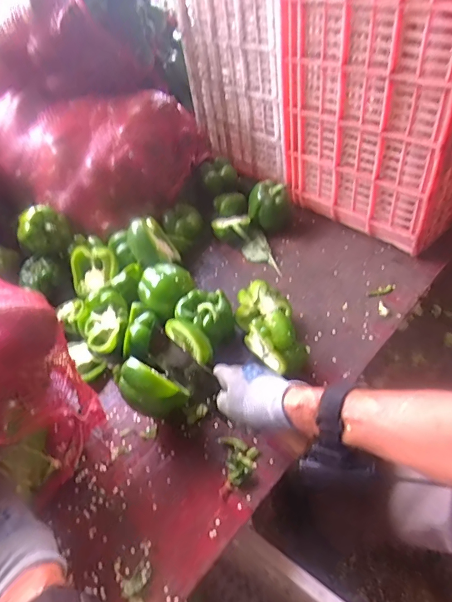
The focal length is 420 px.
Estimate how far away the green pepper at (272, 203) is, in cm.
81.4
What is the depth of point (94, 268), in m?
0.699
